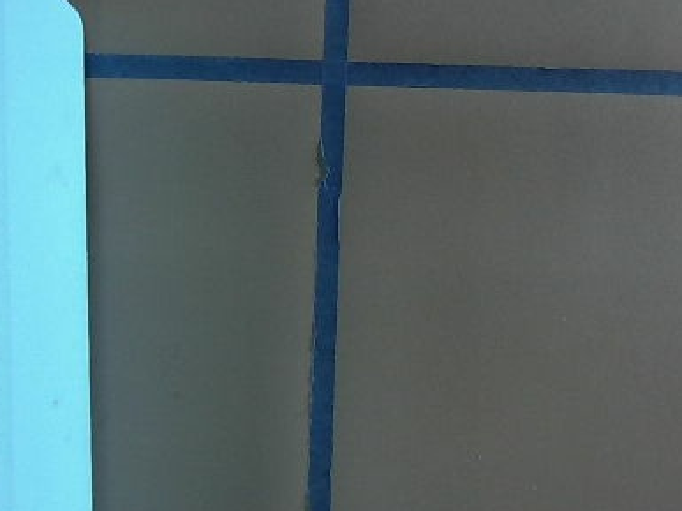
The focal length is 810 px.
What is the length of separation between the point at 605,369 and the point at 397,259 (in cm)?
10.0

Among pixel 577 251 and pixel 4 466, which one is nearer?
pixel 4 466

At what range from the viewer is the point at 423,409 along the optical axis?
0.348m

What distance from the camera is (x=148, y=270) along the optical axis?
35.2cm

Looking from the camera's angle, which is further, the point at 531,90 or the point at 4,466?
the point at 531,90

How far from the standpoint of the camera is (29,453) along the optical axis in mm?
278

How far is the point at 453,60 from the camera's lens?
33.9 centimetres

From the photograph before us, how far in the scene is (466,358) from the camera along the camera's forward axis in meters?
0.346

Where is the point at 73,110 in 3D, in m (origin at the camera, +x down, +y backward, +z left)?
(-0.058, -0.331, 0.107)

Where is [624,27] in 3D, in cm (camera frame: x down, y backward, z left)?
(-9.6, -33.4, -11.9)

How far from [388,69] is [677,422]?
0.634 ft

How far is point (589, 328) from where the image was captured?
341mm

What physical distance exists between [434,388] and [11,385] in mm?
167

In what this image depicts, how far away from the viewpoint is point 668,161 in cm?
33.5

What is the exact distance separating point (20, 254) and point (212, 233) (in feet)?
0.303

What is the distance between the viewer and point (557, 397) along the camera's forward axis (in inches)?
13.54

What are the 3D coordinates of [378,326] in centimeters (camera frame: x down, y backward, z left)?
(3.0, -34.7, -1.6)

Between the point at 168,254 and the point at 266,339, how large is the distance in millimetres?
55

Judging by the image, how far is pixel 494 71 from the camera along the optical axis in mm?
338

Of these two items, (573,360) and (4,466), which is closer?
(4,466)

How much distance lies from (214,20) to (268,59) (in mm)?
28
